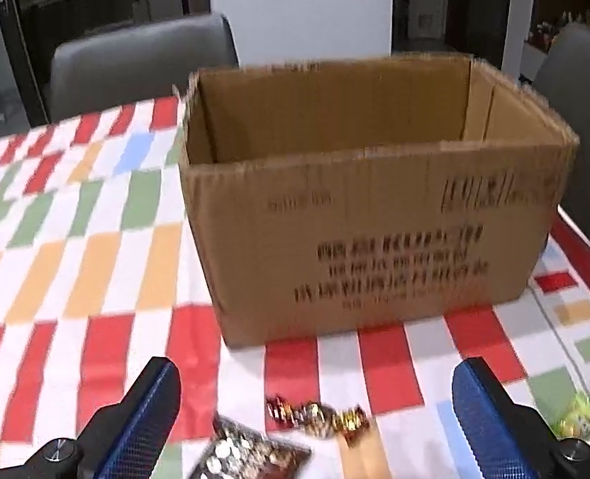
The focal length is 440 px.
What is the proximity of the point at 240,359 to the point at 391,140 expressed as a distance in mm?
221

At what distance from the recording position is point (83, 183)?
1.631 ft

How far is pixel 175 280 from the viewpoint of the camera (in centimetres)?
36.3

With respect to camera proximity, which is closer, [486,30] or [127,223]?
[127,223]

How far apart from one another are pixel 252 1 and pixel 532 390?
4.412 ft

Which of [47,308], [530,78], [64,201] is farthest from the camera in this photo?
[530,78]

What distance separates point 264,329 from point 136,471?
0.686 feet

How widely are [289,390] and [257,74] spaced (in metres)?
0.231

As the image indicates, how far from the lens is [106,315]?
33.7cm

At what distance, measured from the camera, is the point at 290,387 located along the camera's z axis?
28.2 cm

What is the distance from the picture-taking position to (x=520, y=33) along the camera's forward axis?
217.3 cm

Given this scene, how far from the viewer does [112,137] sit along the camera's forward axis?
58.5 centimetres

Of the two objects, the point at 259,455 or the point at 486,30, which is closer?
the point at 259,455

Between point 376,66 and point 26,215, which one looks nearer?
point 376,66

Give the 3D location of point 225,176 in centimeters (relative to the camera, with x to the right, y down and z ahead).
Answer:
(-3.4, -3.0, 20.6)

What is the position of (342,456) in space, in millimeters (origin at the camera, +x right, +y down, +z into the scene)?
(28, 132, 241)

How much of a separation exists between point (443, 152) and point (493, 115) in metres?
0.144

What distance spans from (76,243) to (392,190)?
335 millimetres

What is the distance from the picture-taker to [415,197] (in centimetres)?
22.8

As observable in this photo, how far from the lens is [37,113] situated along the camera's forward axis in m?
1.471

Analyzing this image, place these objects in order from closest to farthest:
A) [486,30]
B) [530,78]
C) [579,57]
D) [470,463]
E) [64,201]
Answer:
[470,463] → [64,201] → [579,57] → [530,78] → [486,30]

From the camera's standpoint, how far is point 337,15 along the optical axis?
4.289 ft

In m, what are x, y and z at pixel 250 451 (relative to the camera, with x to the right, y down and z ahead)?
(-0.027, 0.123, 0.233)
